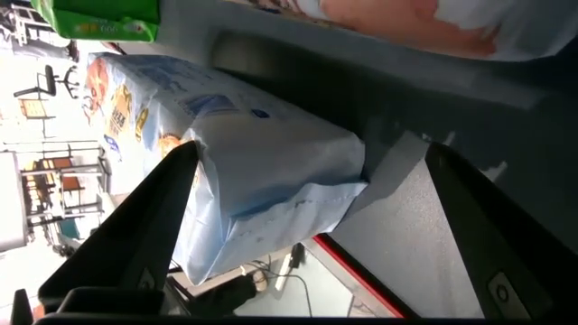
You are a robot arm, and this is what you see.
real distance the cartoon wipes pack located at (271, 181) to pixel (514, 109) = 10.8 centimeters
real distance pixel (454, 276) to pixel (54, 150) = 460.2 centimeters
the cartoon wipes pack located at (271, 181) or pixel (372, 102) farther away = pixel (372, 102)
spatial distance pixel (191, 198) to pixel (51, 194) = 437.2 centimeters
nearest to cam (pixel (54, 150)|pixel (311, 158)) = pixel (311, 158)
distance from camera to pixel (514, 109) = 12.5 centimeters
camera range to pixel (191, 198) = 12.7 centimeters
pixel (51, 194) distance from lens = 353.0 centimeters
